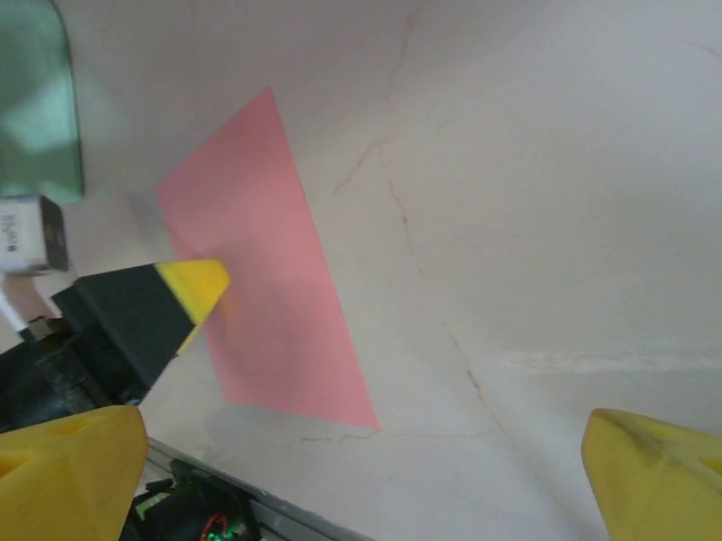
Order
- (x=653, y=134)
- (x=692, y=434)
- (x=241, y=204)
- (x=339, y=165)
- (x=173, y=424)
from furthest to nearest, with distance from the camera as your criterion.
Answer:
(x=173, y=424) → (x=241, y=204) → (x=339, y=165) → (x=653, y=134) → (x=692, y=434)

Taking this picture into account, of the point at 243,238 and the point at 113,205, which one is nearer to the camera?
the point at 243,238

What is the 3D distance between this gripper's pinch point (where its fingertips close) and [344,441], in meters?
0.20

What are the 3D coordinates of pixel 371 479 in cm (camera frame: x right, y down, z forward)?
(0.8, 12.7, 26.8)

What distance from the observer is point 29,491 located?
0.06 m

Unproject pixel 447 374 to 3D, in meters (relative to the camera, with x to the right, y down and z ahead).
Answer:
(0.040, 0.047, 0.199)

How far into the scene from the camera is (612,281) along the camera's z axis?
5.47 inches

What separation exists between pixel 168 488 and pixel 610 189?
0.58 meters

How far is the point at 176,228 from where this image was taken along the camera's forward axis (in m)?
0.36

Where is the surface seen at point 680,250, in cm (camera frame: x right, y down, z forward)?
(9.1, -0.6, 12.4)

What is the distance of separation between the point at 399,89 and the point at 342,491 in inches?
9.99

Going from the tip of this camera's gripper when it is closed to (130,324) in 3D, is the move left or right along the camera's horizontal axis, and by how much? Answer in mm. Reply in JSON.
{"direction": "left", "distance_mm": 105}

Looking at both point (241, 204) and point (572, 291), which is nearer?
point (572, 291)

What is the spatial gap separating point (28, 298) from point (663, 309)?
289 mm

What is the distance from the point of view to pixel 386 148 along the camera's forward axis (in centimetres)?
18.7

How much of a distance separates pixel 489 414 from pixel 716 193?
0.384ft

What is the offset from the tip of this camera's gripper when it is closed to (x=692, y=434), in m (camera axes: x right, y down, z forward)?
(0.057, -0.005, -0.016)

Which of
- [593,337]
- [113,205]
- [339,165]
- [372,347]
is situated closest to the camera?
[593,337]

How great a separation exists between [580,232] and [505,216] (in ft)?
0.09

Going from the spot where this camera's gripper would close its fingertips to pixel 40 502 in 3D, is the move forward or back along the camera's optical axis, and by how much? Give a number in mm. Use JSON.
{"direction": "back", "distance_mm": 28}

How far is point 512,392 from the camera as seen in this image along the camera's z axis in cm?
17.7

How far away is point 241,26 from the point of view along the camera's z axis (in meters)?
0.23

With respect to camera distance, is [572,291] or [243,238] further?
[243,238]

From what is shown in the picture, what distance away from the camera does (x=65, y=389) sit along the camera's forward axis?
0.21 metres

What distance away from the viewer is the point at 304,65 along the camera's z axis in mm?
208

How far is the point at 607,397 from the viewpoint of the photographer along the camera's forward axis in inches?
5.92

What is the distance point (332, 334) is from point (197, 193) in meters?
0.15
